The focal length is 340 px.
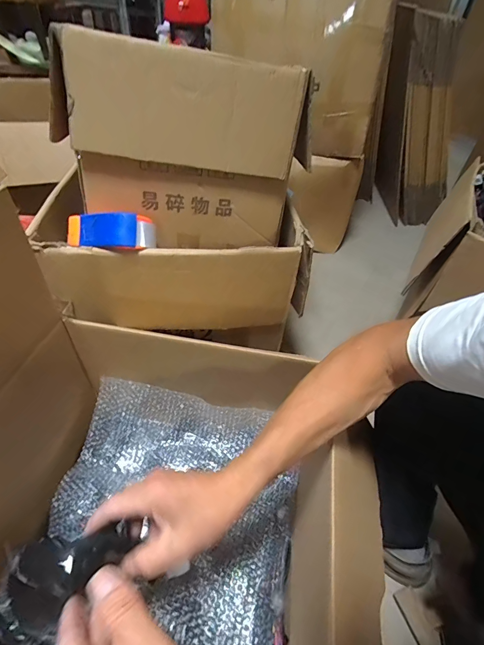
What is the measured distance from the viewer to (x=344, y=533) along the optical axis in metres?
0.384

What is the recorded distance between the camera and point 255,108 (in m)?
0.616

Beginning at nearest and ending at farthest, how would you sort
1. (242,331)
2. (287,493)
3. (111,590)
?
(111,590) < (287,493) < (242,331)

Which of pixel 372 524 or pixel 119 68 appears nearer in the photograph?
pixel 372 524

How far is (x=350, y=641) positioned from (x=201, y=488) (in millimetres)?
211

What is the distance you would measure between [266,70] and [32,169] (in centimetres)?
85.3

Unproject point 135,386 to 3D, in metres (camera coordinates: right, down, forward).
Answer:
(-0.201, 0.120, 0.634)

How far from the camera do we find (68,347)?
561 millimetres

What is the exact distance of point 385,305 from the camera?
132.4 cm

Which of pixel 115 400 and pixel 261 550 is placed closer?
pixel 261 550

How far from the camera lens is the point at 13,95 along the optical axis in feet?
4.909

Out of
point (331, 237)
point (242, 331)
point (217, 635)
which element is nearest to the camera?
point (217, 635)

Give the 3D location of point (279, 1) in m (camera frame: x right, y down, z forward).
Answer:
(0.108, -0.931, 0.978)

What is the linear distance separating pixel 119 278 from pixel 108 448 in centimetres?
31.9

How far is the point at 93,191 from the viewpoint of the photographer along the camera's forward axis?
63.6cm

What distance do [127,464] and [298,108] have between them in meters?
0.712

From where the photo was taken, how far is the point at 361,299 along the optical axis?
4.495 feet

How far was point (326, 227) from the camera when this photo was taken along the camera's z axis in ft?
5.329

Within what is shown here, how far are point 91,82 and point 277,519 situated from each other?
0.781 meters

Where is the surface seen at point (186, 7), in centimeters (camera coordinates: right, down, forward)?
(-25.1, -143.7, 153.8)

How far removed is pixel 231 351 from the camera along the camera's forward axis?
1.742ft

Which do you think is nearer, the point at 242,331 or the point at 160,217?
the point at 160,217

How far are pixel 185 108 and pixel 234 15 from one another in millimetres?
657
